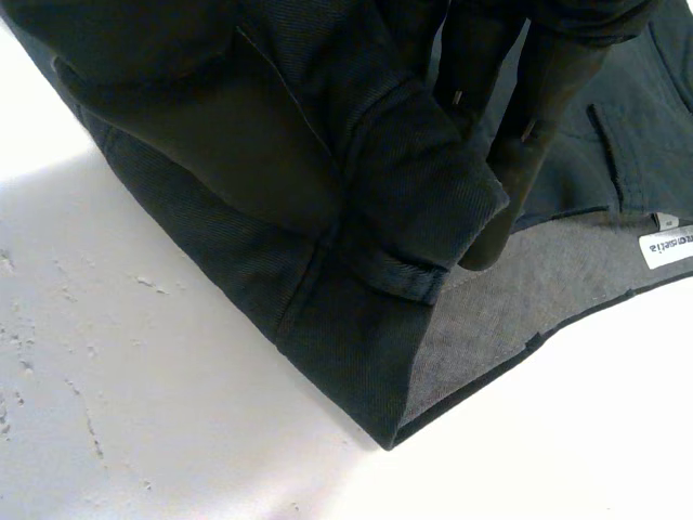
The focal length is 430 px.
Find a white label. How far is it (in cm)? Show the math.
Location: (663, 247)
Edges: (665, 230), (672, 262)
Size in pixels = sqrt((672 - 665)**2 + (262 - 230)**2) = 33 px
True size ~ 1.7 cm
Depth = focal length * true size / size in pixels = 430 * 1.7 / 33 = 22.2 cm
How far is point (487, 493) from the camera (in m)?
0.134
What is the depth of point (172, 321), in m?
0.110
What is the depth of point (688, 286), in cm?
22.3
